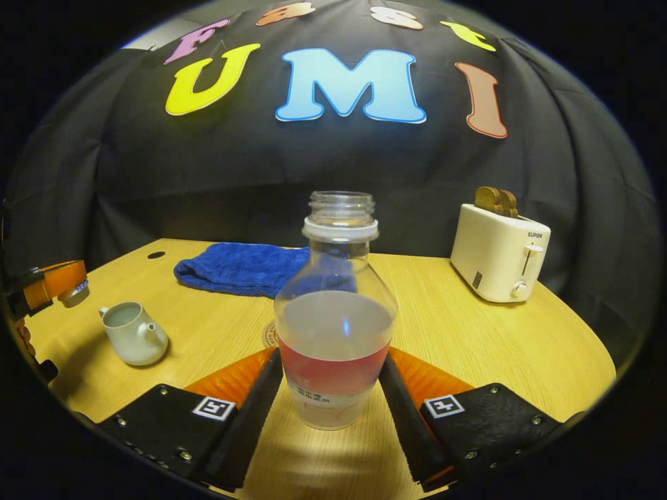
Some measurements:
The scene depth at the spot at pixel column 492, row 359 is 18.2 cm.
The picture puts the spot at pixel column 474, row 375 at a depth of 16.5 cm.
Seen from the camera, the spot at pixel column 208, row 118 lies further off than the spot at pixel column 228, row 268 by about 9.5 cm.
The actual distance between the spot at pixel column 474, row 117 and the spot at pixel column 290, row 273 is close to 63.8 cm.
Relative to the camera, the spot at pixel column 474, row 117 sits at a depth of 40.5 cm.
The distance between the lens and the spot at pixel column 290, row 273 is 34.8 cm.
